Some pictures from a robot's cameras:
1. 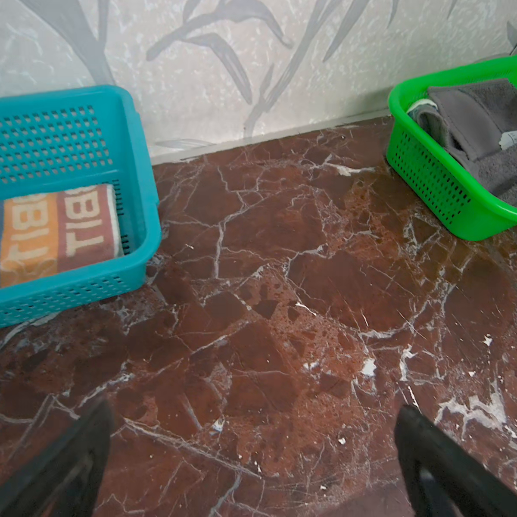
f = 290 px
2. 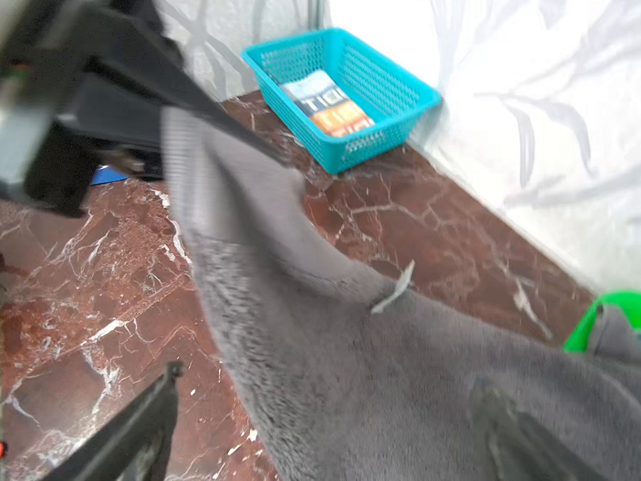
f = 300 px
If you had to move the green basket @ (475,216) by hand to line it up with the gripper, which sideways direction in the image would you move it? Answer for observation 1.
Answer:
left
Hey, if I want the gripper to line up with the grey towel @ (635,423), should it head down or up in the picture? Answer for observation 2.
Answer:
down
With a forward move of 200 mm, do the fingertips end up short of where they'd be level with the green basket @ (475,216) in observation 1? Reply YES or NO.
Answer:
YES
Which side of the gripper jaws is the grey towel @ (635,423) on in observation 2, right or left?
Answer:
right
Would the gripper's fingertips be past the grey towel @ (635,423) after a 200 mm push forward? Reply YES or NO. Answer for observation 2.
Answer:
YES
